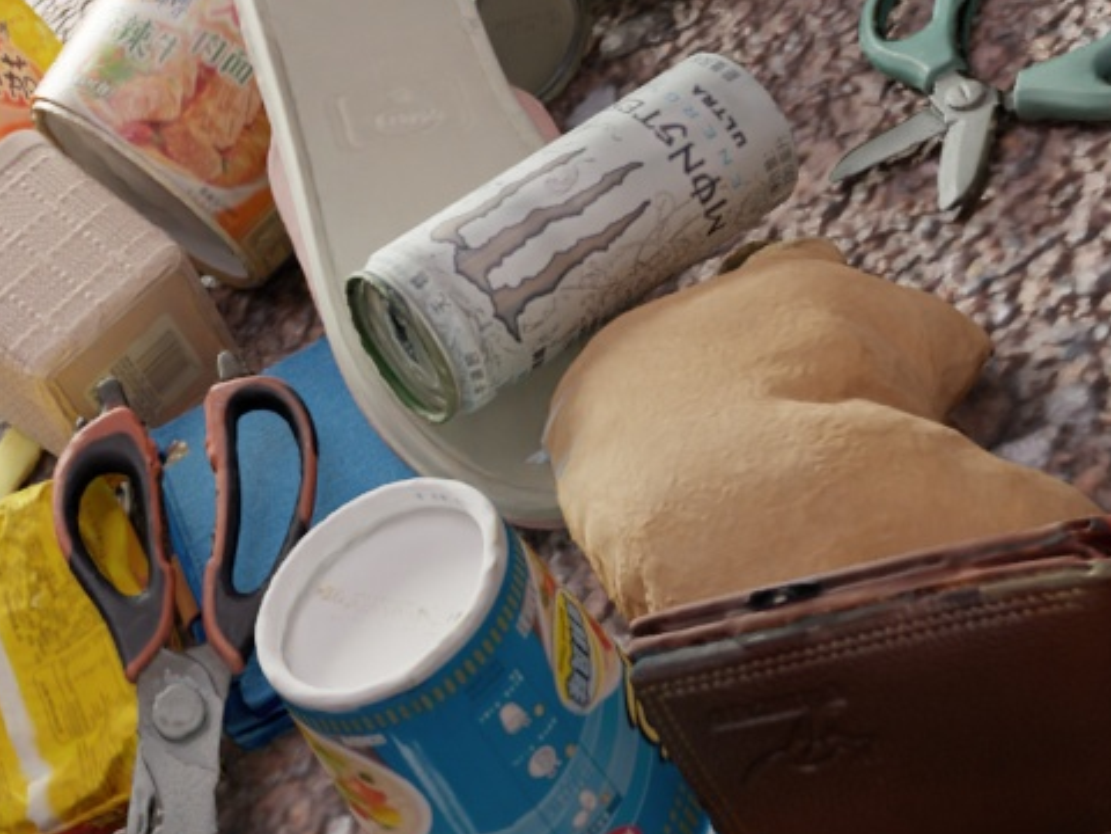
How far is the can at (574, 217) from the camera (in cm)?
67.8
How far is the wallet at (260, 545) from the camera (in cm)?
72.1
